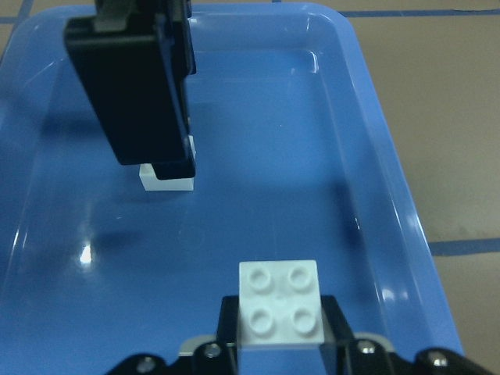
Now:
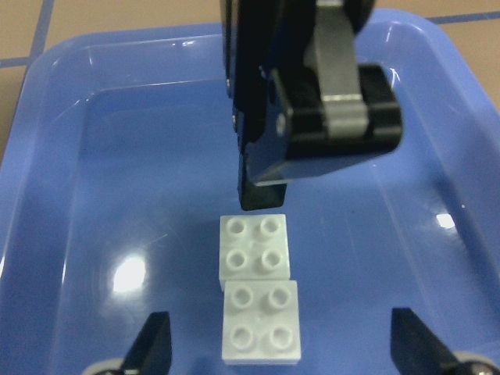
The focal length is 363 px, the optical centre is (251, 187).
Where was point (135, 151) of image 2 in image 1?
hidden
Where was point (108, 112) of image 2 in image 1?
hidden
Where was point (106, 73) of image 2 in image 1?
hidden
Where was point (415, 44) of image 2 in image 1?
[327, 33]
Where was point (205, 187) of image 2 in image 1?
hidden
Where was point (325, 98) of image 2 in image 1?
moved
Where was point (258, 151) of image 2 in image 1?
moved
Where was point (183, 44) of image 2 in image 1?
hidden
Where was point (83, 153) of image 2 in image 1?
[54, 101]
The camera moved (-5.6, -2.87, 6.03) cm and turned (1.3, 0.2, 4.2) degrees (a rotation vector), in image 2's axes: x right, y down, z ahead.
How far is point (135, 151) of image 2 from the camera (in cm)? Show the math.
In image 1: hidden, so can't triangulate
Estimated depth ≈ 22.3 cm
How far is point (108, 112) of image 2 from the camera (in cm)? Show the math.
In image 1: hidden, so can't triangulate
Estimated depth ≈ 23.9 cm
